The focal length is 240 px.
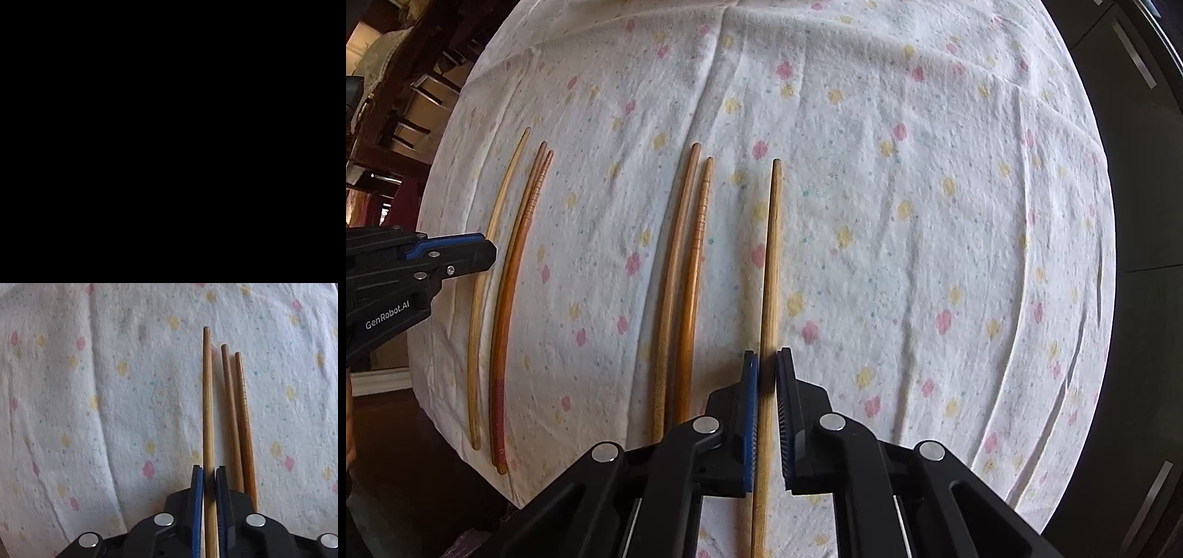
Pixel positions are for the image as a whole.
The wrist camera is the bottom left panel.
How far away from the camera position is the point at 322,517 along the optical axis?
0.13 meters

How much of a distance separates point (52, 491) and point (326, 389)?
7.81 inches

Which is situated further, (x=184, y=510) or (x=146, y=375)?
(x=146, y=375)

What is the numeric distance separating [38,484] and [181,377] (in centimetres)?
12.5

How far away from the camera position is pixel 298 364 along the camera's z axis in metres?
0.13

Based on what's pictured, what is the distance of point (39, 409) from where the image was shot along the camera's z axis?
15.0 centimetres

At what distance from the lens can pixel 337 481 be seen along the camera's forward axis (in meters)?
0.13

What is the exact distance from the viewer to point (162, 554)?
0.233ft

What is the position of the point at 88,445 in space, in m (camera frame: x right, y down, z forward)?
(-0.051, 0.016, 0.146)

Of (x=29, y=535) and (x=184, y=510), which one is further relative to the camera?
(x=29, y=535)

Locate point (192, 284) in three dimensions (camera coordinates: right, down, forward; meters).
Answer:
(0.012, -0.088, 0.137)

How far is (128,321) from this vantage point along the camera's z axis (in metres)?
0.14

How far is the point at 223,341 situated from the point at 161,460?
0.08 metres

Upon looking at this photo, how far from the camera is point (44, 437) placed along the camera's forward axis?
0.15m

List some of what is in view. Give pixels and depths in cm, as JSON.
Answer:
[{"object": "light chopstick", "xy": [207, 408], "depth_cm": 13.1}]

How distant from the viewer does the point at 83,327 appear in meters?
0.14

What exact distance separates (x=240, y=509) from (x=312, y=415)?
8.5 centimetres
